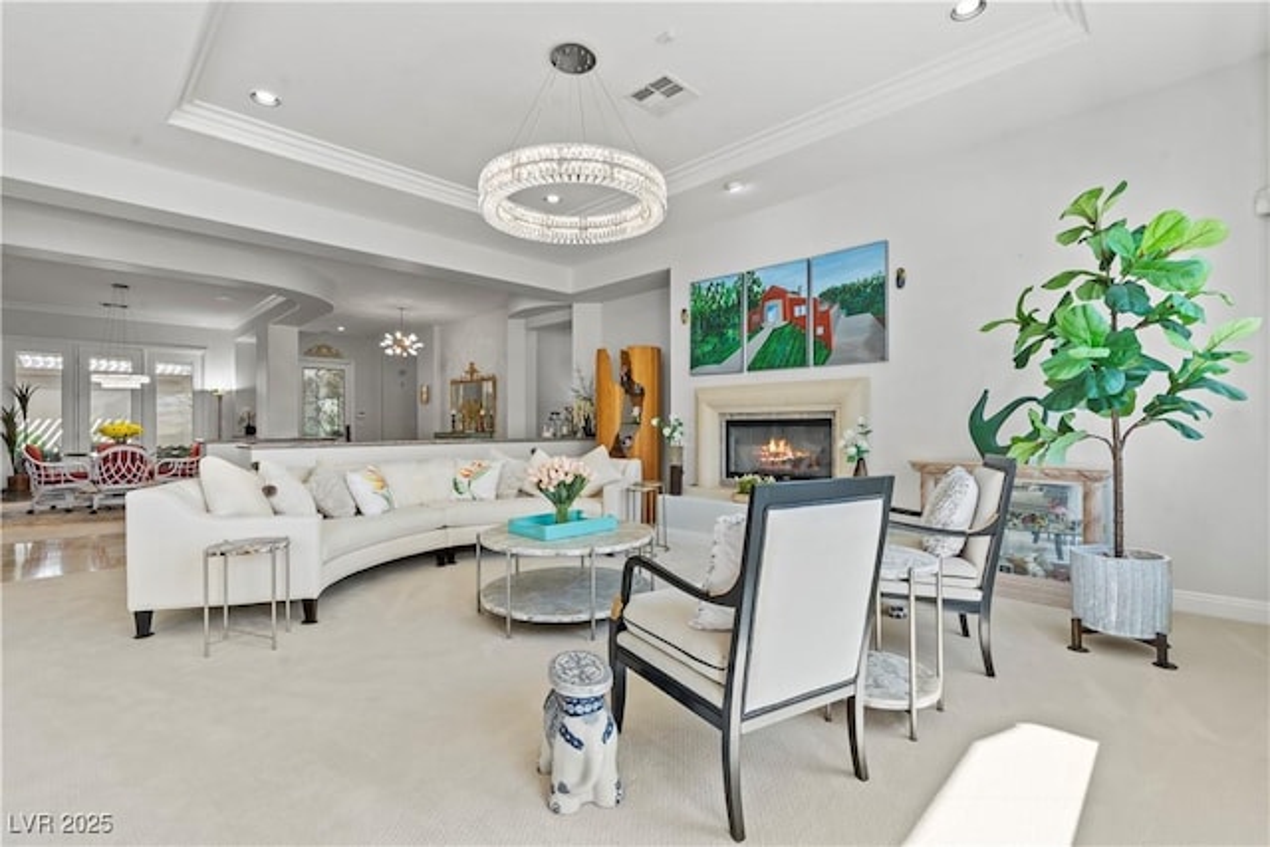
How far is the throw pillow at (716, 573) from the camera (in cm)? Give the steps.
Opposite edges: (728, 514), (711, 631)
Actual size: about 35.8 cm
Size in the image = sqrt((728 - 711)^2 + (631 - 514)^2) = 118 px
Focal length: about 610 px
Distance from the camera = focal length * actual size / size in the image = 610 * 35.8 / 118 = 185.1 cm
